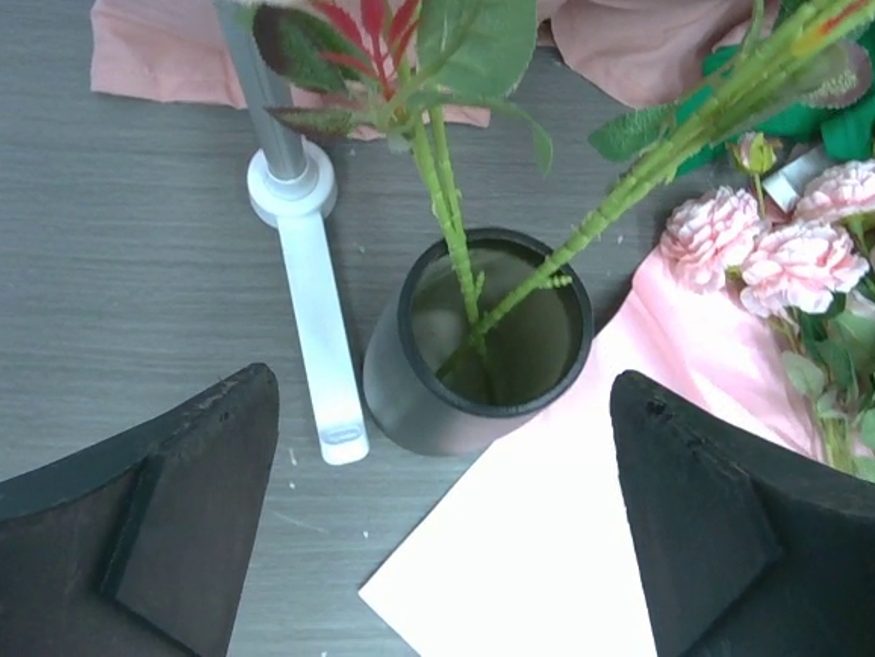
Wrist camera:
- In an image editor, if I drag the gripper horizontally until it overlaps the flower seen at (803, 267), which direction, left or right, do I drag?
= right
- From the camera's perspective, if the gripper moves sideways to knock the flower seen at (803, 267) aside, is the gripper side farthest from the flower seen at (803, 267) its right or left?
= left
